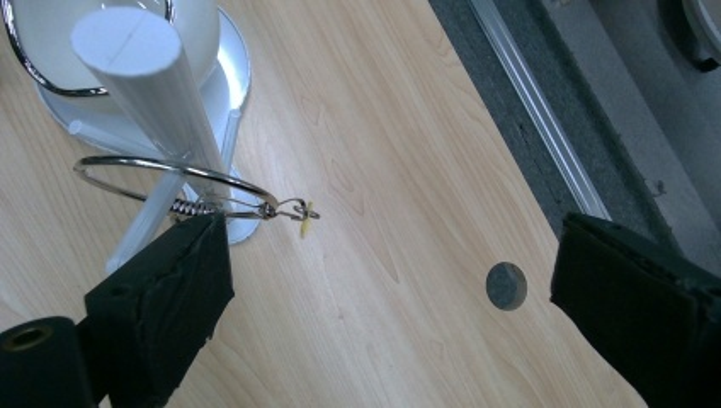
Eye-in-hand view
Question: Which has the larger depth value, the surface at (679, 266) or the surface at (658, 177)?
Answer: the surface at (658, 177)

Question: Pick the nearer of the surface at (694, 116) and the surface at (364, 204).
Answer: the surface at (364, 204)

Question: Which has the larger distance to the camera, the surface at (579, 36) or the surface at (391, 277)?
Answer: the surface at (579, 36)

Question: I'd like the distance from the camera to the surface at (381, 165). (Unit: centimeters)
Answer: ~36.6 centimetres

